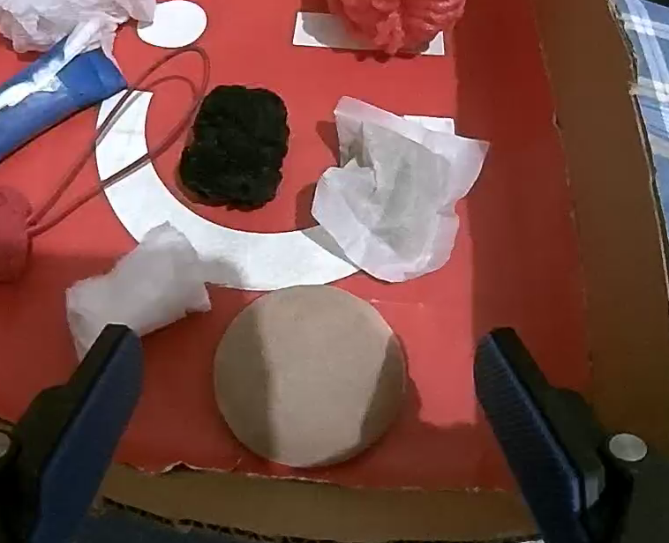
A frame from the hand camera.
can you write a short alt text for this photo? a gripper reaches over a round tan disc, a fuzzy black piece and crumpled white tissues.
Let me check the distance from the spot at <36, 115> to the black puff at <236, 147>. 8.6cm
What's the distance between the cardboard box at <600, 123> and point <624, 92>? 1.6cm
is the camera less than 9.4cm away from point <544, 145>
Reply YES or NO. NO
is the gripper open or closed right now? it's open
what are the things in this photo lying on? they're on a red surface with white shapes on it, inside a cardboard box.
